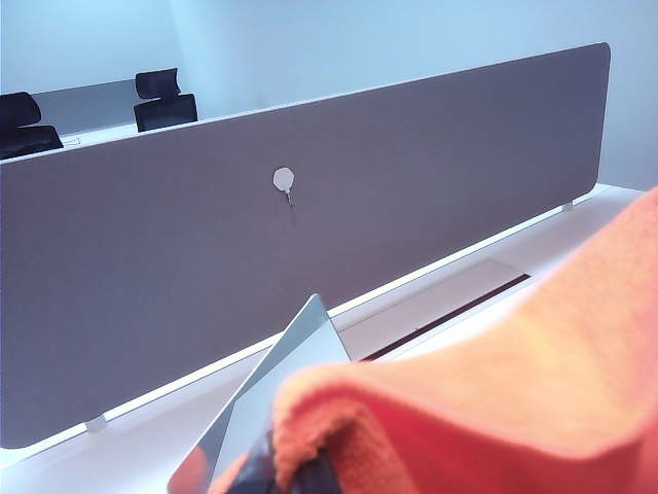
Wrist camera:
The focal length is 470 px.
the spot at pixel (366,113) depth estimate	0.676 meters
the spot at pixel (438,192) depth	0.808 meters
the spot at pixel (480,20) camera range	1.449 meters
